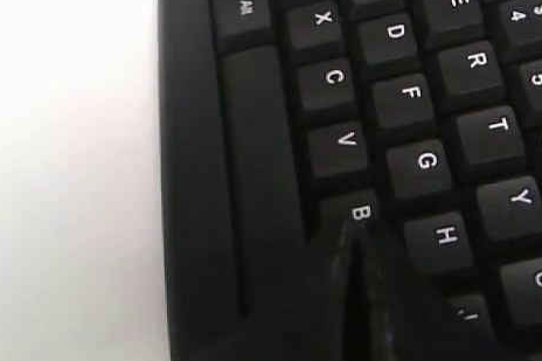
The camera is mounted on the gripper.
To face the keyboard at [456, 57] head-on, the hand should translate 2.8cm right and 3.9cm up.
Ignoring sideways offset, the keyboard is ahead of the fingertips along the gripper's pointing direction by 4.7cm.
